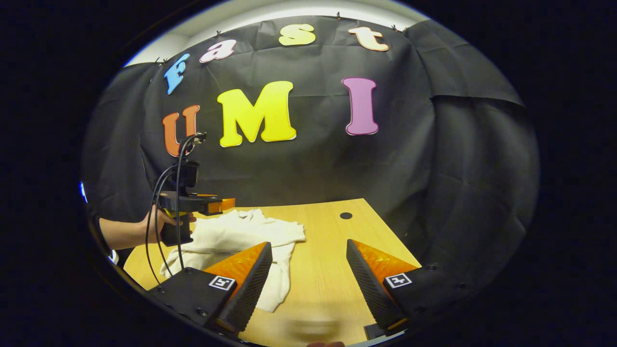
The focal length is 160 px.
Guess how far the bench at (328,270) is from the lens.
14.0 inches
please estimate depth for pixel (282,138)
25.3 inches
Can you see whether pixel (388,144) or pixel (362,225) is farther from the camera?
Pixel (388,144)
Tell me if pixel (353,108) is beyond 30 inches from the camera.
No
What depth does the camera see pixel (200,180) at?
27.2 inches
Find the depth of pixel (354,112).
23.9 inches
